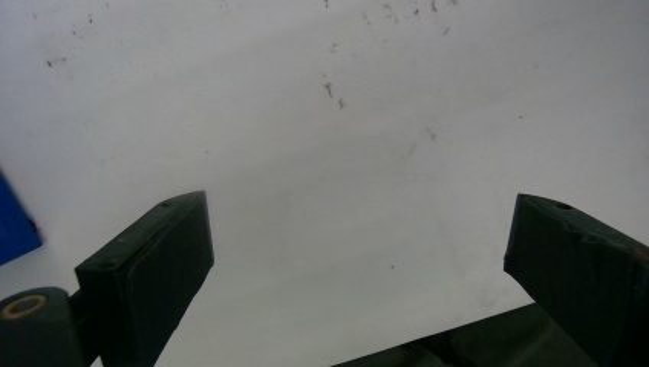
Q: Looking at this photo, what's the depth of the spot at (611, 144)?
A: about 18.2 cm
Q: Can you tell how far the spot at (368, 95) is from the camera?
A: about 17.4 cm
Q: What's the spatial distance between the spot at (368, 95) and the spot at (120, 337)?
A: about 14.9 cm
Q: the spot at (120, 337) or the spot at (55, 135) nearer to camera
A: the spot at (120, 337)
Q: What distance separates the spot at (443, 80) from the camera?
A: about 17.3 cm
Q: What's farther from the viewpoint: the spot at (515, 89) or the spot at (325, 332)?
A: the spot at (325, 332)
